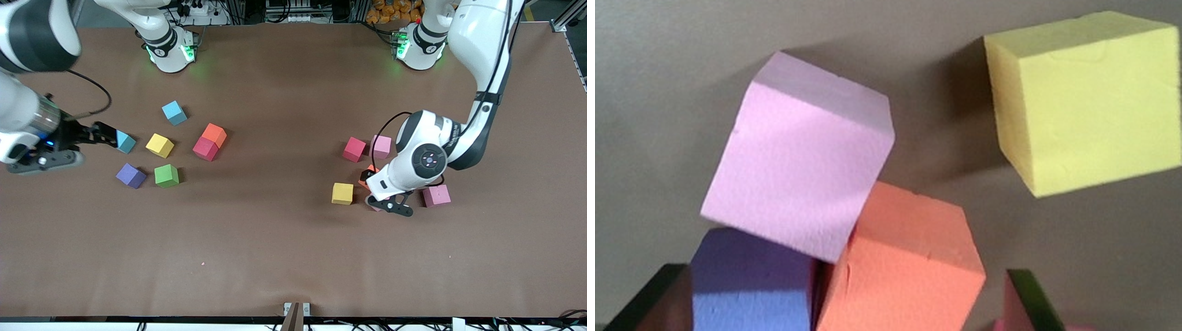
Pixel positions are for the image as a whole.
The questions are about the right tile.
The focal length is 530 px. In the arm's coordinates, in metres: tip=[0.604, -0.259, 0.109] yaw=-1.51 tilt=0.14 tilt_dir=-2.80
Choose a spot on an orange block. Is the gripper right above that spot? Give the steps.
Orange block: at (900, 281)
Going straight down, the gripper lands at: (850, 220)
Error right in the image ≈ 0.020 m
Error up in the image ≈ -0.031 m
Image right, in the arm's axes = (cos(yaw), sin(yaw)) = (cos(-1.51), sin(-1.51)) = (0.061, -0.998)
Image up, in the arm's axes = (-sin(yaw), cos(yaw)) = (0.998, 0.061)
Move = error right × image right + error up × image up = 0.020 × (0.061, -0.998) + (-0.031) × (0.998, 0.061) = (-0.030, -0.022) m
New position = tip + move = (0.604, -0.259) + (-0.030, -0.022) = (0.574, -0.281) m
Length of the move = √((-0.030)² + (-0.022)²) = 0.037 m
Lined up (within 0.02 m)? 0.037 ≥ 0.02, so no
